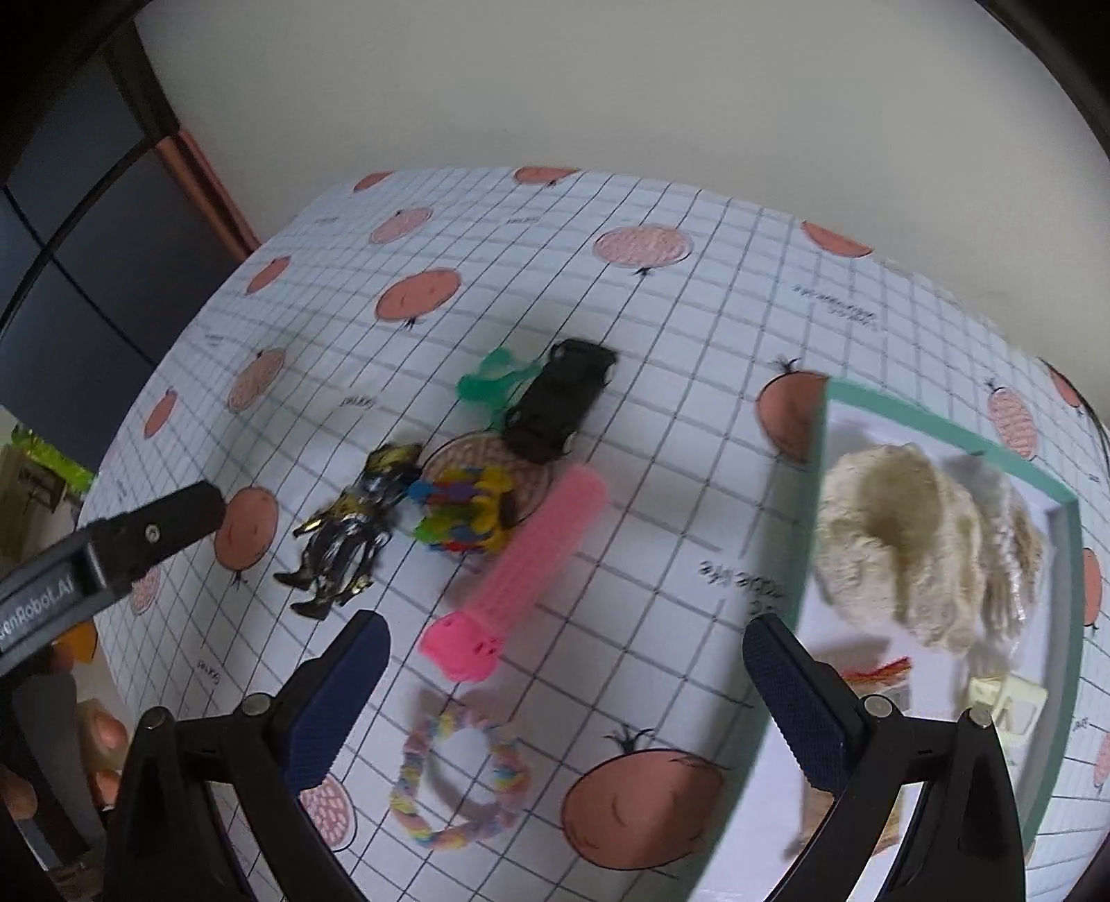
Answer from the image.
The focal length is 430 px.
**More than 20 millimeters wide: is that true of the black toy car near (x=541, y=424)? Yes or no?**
Yes

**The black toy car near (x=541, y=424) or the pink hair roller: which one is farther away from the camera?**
The black toy car

